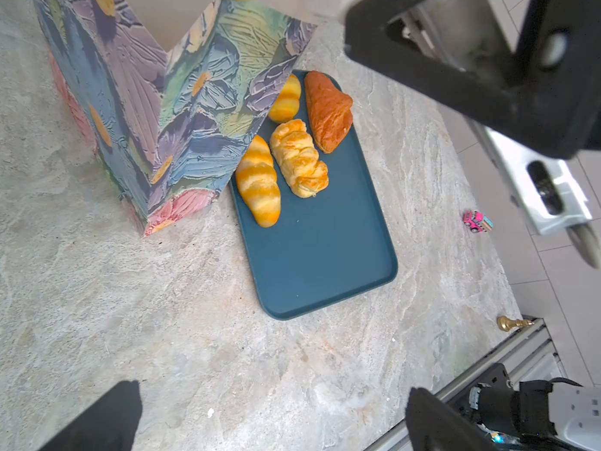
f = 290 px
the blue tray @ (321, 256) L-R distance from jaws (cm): right: 8
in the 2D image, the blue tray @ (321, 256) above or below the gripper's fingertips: above
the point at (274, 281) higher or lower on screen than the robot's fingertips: higher
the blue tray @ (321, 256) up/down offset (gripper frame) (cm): down: 15
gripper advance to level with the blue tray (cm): 32
